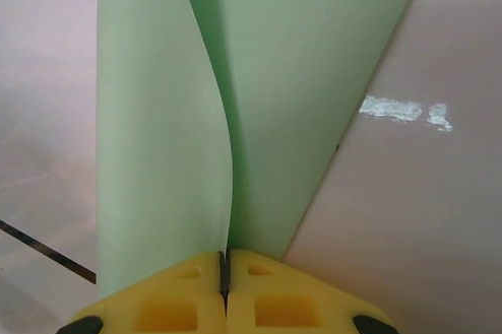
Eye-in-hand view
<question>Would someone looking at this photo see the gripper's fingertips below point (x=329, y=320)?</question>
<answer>No.</answer>
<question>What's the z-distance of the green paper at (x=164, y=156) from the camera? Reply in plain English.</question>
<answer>The camera is 9.5 cm from the green paper at (x=164, y=156).</answer>
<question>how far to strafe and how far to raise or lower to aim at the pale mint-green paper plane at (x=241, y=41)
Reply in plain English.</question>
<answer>Translate 0.3 cm to the right and 5.1 cm up.</answer>
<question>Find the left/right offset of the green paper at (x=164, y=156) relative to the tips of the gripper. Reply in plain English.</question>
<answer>It's 1.5 cm to the left.</answer>
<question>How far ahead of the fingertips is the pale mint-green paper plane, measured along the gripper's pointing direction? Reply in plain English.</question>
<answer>1.6 cm more.</answer>
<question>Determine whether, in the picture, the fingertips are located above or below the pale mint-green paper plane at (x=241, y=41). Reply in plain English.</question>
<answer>The fingertips appear below the pale mint-green paper plane at (x=241, y=41) in the picture.</answer>
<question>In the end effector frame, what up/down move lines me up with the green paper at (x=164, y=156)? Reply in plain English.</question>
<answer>Around 2.3 cm up, I think.</answer>
